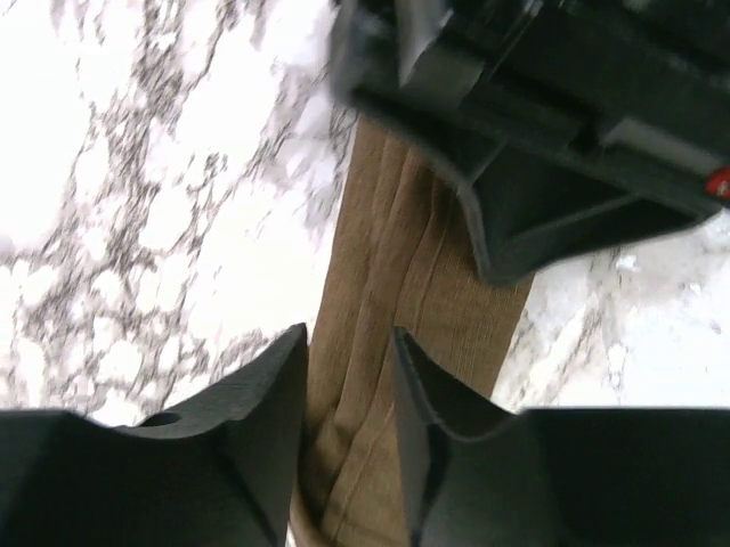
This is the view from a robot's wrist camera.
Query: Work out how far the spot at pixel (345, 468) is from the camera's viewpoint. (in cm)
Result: 20.6 centimeters.
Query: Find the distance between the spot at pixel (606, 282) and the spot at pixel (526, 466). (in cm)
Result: 16.8 centimeters.
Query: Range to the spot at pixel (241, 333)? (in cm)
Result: 23.3 centimeters.
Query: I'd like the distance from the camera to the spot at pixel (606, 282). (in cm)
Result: 18.4 centimeters.
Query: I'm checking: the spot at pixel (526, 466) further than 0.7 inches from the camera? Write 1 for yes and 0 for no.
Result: 1
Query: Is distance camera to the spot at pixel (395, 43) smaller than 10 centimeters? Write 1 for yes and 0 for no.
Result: 1
